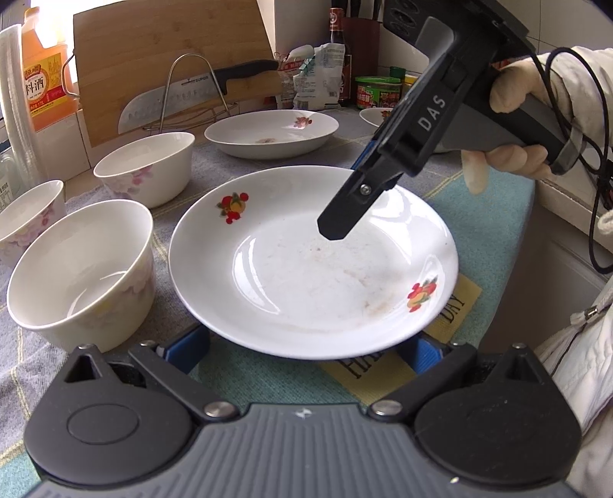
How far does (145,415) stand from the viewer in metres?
0.05

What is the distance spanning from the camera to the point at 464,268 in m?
0.19

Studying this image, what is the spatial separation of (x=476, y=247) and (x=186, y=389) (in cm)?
23.0

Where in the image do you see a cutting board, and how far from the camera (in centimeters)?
(172, 50), 32.7 centimeters

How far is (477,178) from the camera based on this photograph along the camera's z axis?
0.16m

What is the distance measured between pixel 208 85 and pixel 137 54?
0.13 meters

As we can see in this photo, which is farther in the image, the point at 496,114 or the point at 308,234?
the point at 308,234

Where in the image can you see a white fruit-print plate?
(307,264)

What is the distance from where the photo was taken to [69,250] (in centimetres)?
14.9

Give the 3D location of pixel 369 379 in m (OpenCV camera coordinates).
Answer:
(0.032, 0.060, 0.130)

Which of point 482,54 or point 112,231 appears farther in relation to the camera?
point 112,231

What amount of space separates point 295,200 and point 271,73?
35.8 cm

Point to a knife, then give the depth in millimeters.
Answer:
[199, 88], 366 millimeters

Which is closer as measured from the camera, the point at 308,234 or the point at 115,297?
the point at 115,297

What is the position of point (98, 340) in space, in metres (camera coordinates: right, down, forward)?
(-0.103, 0.042, 0.111)

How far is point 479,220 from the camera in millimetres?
238

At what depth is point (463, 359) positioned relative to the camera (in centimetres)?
7.8

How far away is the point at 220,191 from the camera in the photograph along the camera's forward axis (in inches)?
8.26

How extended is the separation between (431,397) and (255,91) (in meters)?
0.51

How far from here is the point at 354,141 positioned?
1.260ft
